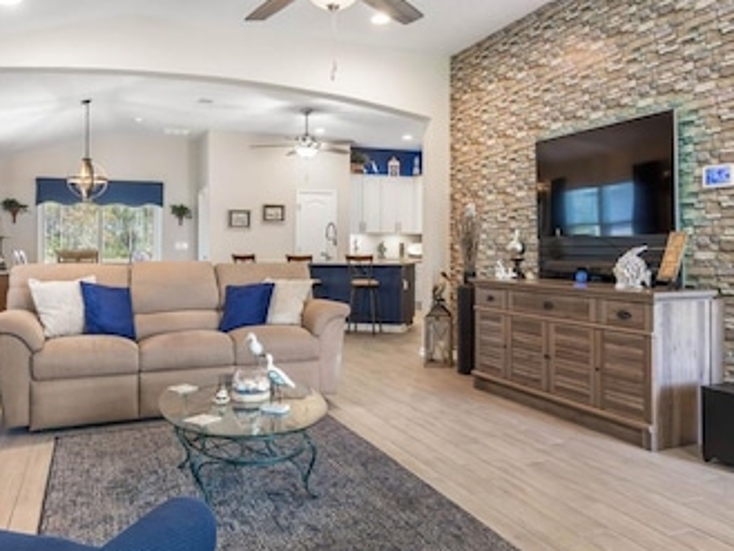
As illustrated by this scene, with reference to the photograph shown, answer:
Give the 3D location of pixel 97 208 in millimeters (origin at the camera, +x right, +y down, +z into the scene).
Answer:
(-4652, -1179, 11745)

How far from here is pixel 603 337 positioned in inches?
163

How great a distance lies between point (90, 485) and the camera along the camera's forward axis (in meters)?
3.33

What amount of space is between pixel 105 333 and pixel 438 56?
4.19m

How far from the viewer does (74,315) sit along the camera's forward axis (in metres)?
4.71

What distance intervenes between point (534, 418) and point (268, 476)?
196cm

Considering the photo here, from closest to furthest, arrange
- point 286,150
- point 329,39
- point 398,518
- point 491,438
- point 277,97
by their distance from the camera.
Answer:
point 398,518 → point 491,438 → point 329,39 → point 277,97 → point 286,150

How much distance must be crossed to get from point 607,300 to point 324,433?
6.23ft

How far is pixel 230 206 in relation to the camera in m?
10.7

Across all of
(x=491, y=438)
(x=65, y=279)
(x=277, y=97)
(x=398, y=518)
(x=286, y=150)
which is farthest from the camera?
(x=286, y=150)

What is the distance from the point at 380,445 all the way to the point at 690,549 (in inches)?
70.6

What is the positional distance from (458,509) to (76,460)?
2.07 m

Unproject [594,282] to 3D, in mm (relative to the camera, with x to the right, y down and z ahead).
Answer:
(1644, 40, 4850)

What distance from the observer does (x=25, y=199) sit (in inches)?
441

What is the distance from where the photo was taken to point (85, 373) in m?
4.31

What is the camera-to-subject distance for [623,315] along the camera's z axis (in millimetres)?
3986

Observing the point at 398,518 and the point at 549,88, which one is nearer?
the point at 398,518

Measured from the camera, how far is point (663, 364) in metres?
3.81

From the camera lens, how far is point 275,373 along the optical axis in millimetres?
3381

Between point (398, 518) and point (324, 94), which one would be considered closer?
point (398, 518)

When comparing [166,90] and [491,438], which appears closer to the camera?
[491,438]

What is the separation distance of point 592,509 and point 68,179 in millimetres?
10167

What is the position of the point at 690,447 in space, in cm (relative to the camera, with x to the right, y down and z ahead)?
(186, 98, 390)
